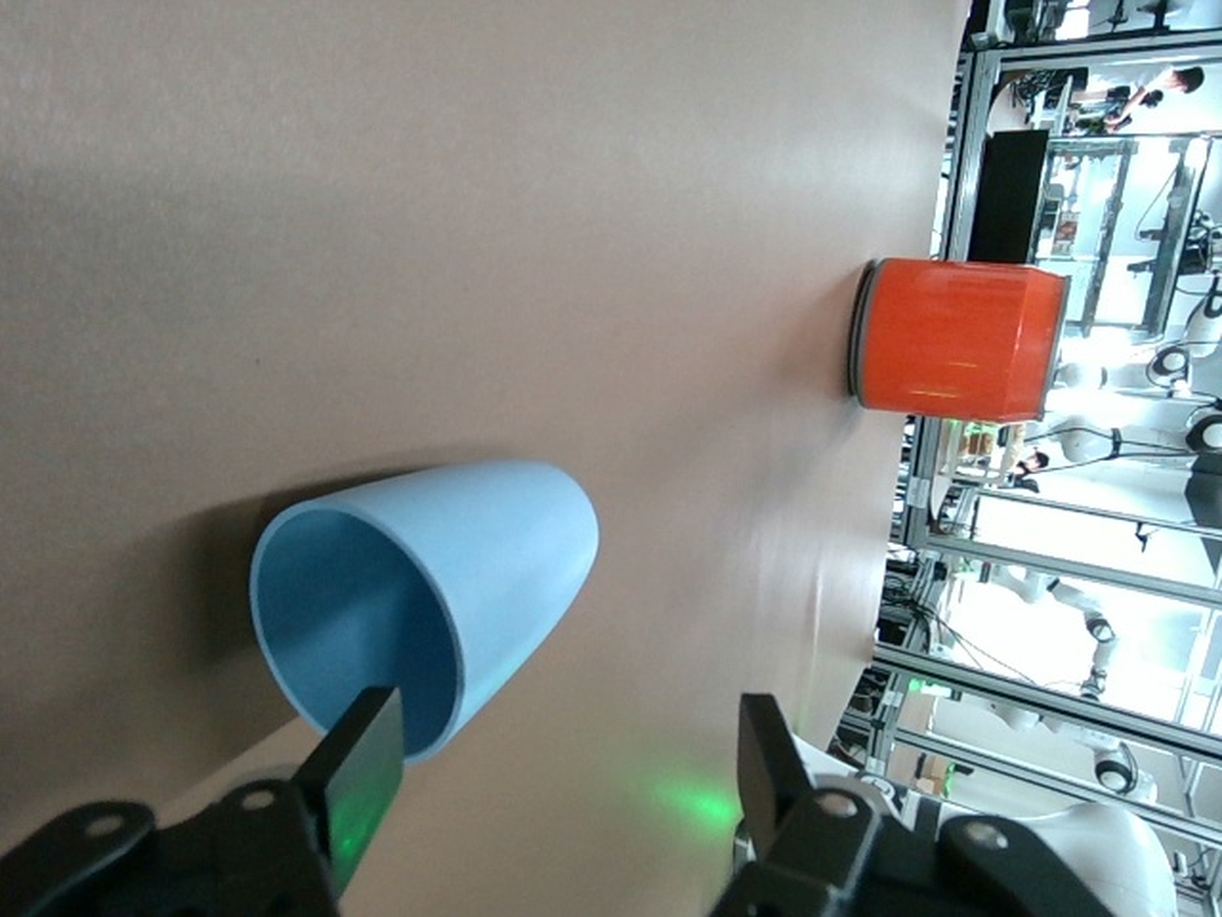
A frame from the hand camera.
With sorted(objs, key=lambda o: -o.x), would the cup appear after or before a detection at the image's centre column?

after

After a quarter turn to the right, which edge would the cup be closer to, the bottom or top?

top

